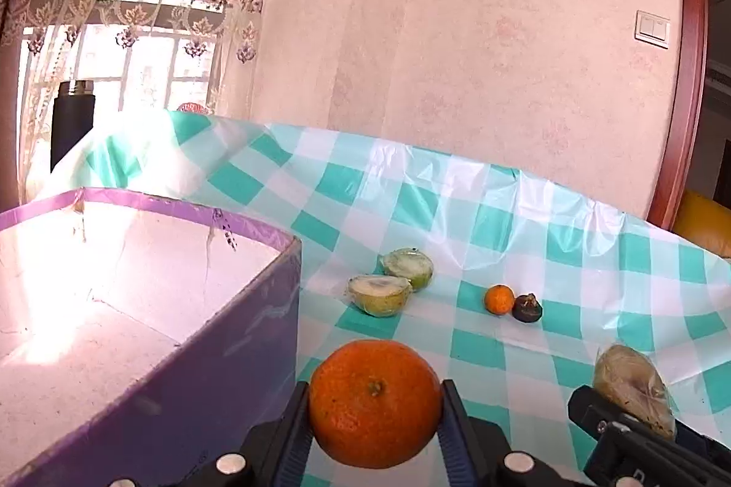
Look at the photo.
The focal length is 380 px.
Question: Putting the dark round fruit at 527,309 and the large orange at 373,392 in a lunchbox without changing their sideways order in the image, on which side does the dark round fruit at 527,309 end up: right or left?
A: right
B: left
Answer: A

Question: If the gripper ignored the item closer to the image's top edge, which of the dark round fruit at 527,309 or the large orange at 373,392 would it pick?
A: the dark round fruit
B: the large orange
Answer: B

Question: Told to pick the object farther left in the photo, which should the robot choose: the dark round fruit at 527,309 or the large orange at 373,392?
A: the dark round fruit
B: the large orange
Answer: B

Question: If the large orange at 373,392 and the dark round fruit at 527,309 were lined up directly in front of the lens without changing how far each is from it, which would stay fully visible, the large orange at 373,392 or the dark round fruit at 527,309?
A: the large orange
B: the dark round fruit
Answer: A

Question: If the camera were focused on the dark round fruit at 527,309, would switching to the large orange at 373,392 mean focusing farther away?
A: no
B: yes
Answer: A

